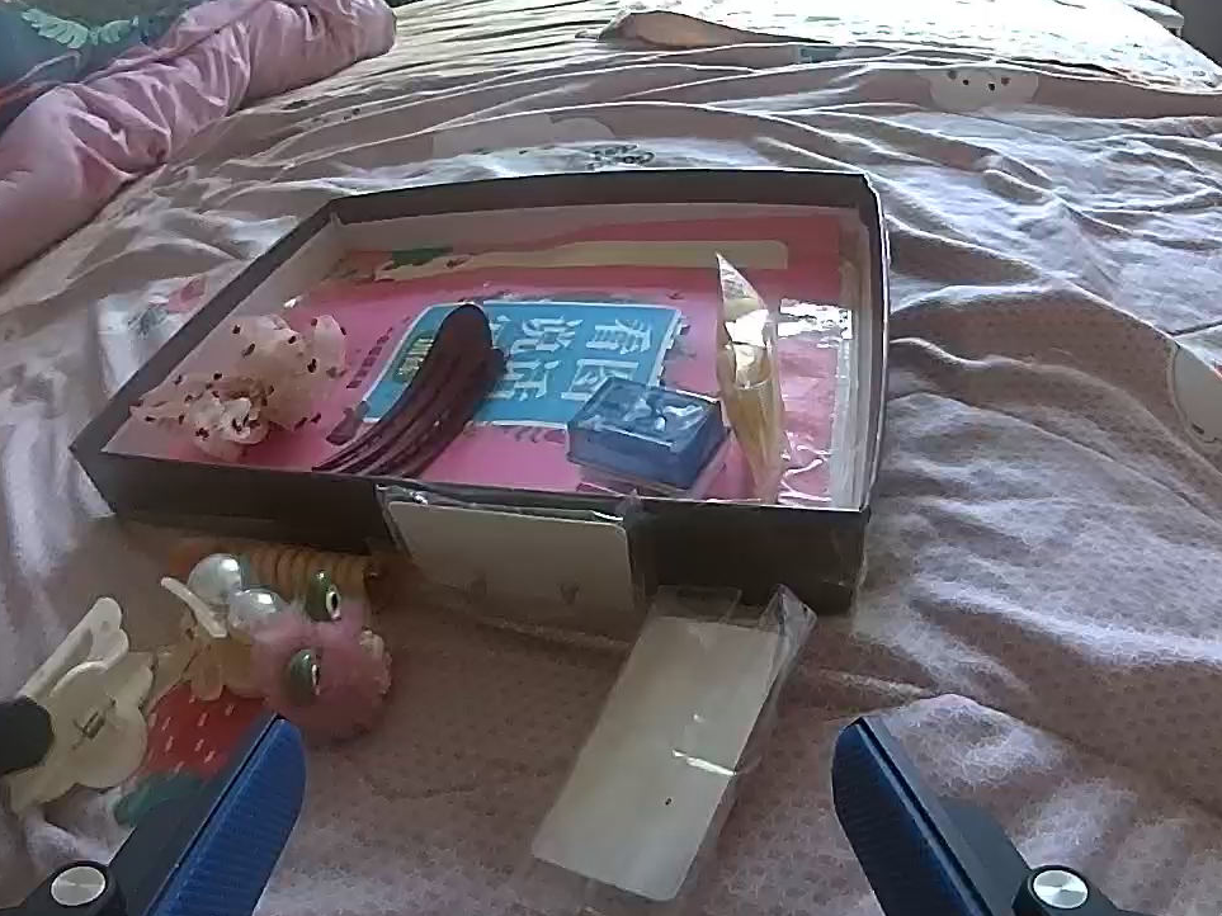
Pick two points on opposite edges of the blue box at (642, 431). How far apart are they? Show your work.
Physical span ≈ 4.5 cm
Edge pixels: (577, 414), (715, 451)
Apparent span = √((715 − 577)² + (451 − 414)²) = 143 px
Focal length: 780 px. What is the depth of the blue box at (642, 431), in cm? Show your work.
Distance = focal length × physical span / apparent span = 780 × 4.5 / 143 = 24.5 cm
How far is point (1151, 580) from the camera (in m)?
0.176
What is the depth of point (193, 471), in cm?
24.8
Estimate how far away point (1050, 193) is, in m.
0.334
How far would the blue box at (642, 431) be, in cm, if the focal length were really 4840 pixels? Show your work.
Distance = focal length × physical span / apparent span = 4840 × 4.5 / 143 = 152.3 cm
